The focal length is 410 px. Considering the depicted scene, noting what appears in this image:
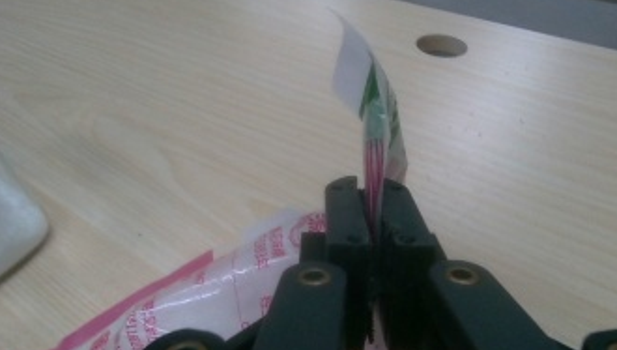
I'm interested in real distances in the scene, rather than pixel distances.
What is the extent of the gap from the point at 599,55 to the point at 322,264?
1.432 feet

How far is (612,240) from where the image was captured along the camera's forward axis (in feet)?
0.738

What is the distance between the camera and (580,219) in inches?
9.28

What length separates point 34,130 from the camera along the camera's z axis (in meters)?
0.312

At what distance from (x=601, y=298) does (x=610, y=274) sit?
0.061 feet

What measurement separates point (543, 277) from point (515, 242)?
0.024 metres

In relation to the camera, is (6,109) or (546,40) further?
(546,40)

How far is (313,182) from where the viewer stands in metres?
0.265

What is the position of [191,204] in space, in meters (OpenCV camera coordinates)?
(-0.072, 0.018, 0.253)

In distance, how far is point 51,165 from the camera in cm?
28.3

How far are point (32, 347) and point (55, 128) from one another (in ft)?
0.586

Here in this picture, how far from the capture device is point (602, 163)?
0.887 feet

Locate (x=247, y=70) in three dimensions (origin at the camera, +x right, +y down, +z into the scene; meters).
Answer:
(-0.054, -0.094, 0.369)

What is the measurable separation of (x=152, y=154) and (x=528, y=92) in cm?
30.3

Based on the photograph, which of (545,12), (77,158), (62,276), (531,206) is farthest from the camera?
(545,12)

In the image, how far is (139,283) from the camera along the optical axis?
0.701 feet

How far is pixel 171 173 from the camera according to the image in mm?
274

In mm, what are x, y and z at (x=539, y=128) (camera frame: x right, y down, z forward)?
(175, -35, 300)

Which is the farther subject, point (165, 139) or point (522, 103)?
point (522, 103)

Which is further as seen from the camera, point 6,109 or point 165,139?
point 6,109

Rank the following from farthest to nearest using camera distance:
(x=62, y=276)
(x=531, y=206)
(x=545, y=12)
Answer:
(x=545, y=12) > (x=531, y=206) > (x=62, y=276)

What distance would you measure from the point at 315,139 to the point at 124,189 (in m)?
0.131

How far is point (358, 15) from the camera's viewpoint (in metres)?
0.451
